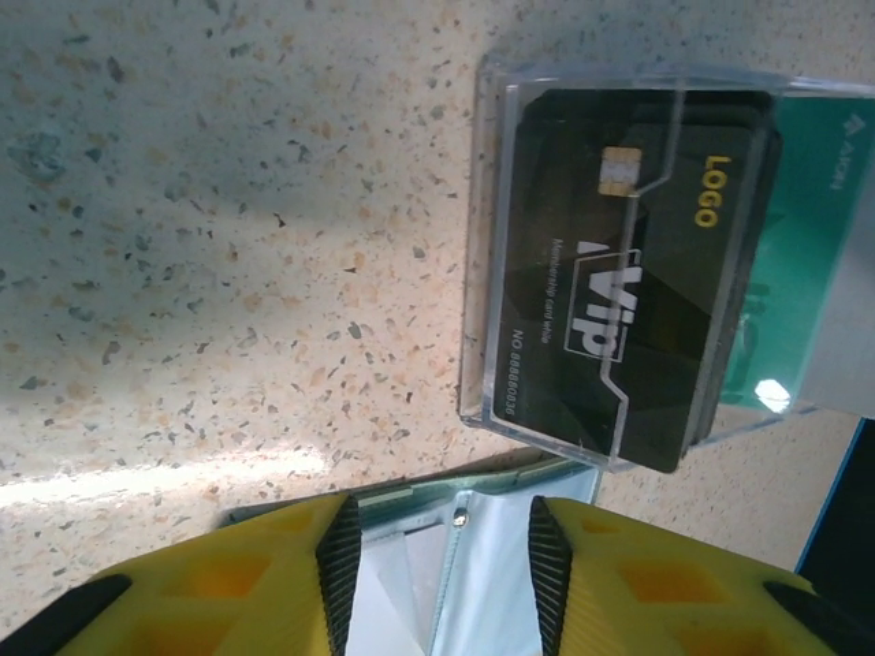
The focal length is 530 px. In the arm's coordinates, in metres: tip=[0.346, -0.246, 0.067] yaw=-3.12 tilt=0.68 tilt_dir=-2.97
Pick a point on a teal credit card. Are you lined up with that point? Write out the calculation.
Teal credit card: at (827, 133)
Going straight down, the gripper lands at: (306, 398)
Offset right in the image ~ 0.124 m
Offset up in the image ~ 0.061 m
Image right, in the arm's axes = (cos(yaw), sin(yaw)) = (cos(-3.12), sin(-3.12)) = (-1.000, -0.022)
Image up, in the arm's axes = (-sin(yaw), cos(yaw)) = (0.022, -1.000)
Move = offset right * image right + offset up * image up = 0.124 * (-1.000, -0.022) + 0.061 * (0.022, -1.000) = (-0.123, -0.064) m
Target = tip + move = (0.346, -0.246) + (-0.123, -0.064) = (0.223, -0.310) m
Length of the move = sqrt((-0.123)**2 + (-0.064)**2) = 0.139 m
Lined up (within 0.02 m)? 0.139 >= 0.02, so no
